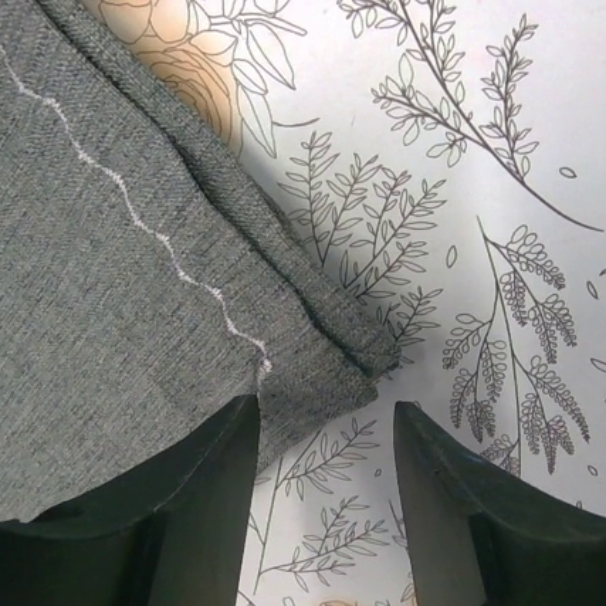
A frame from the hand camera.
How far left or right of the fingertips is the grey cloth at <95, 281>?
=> 67 millimeters to the left.
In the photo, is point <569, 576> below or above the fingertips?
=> Below.
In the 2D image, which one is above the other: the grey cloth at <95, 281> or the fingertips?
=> The grey cloth at <95, 281>.
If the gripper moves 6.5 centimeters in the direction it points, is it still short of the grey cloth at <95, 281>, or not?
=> No.
